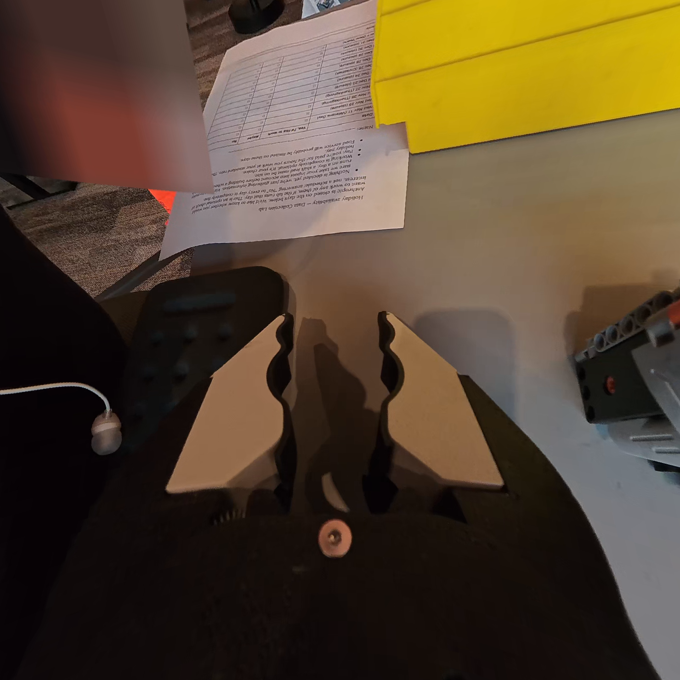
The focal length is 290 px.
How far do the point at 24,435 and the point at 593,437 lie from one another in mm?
245

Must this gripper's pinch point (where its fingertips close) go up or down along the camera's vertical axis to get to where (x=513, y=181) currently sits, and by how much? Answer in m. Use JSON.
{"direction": "up", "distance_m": 0.080}

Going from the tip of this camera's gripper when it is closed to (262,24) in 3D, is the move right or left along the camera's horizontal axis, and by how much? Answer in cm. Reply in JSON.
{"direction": "left", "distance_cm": 49.3}

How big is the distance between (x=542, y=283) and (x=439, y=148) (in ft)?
0.371

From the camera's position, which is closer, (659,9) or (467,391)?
(467,391)

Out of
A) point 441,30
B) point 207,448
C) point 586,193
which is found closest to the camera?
point 207,448

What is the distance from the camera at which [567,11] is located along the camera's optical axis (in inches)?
4.75

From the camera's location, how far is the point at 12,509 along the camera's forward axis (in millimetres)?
120

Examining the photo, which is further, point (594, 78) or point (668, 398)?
point (594, 78)

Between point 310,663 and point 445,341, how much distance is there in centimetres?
12.9

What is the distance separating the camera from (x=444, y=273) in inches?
6.26

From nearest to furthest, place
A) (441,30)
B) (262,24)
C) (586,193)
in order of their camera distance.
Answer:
(441,30) < (586,193) < (262,24)

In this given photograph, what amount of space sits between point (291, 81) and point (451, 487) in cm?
34.8

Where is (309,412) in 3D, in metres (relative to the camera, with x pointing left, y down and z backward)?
(0.016, 0.039, -0.152)

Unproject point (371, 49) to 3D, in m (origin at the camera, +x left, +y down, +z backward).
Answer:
(-0.028, -0.256, -0.251)

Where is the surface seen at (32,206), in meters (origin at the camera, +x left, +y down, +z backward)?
(1.981, -0.862, -1.840)

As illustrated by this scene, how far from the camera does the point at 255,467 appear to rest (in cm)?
6.6

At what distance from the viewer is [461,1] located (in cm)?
12.0

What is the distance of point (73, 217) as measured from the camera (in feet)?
5.425

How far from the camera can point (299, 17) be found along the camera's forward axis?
174.8 centimetres

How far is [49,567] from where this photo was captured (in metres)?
0.132

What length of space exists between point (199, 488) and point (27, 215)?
2747mm

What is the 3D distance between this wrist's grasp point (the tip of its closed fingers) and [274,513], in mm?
108

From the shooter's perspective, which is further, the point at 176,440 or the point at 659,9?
the point at 659,9

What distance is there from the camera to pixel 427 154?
0.193 m

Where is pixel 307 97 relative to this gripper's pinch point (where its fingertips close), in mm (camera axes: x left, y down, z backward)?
(27, -200, -98)

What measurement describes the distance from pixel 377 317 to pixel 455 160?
119mm
